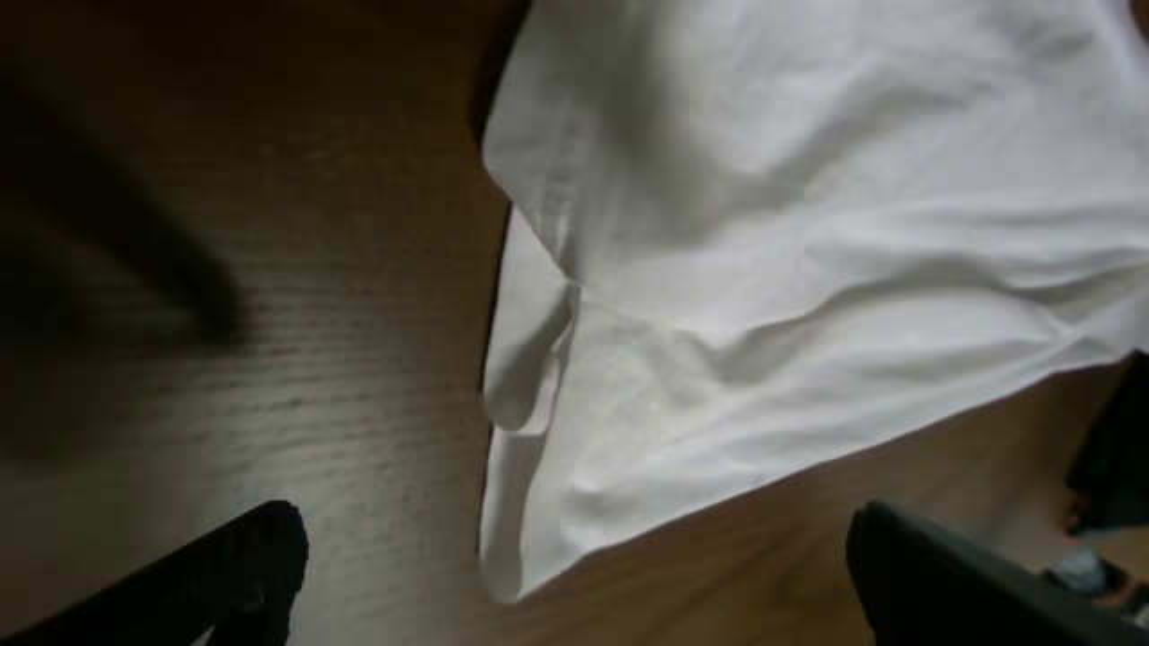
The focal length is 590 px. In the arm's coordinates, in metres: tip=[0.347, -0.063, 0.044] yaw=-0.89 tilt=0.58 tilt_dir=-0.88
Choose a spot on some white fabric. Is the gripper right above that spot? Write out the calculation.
White fabric: pixel (823, 182)
Going straight down, the gripper lands at: (443, 376)
Error right in the image ~ 0.125 m
Error up in the image ~ 0.034 m
Image right, in the arm's axes = (cos(yaw), sin(yaw)) = (cos(-0.89), sin(-0.89)) = (0.629, -0.777)
Image up, in the arm's axes = (-sin(yaw), cos(yaw)) = (0.777, 0.629)
Move = error right * image right + error up * image up = 0.125 * (0.629, -0.777) + 0.034 * (0.777, 0.629) = (0.105, -0.076) m
Target = tip + move = (0.347, -0.063) + (0.105, -0.076) = (0.452, -0.139) m
Length of the move = sqrt(0.105**2 + (-0.076)**2) = 0.130 m
Lined up (within 0.02 m)? 0.130 >= 0.02, so no
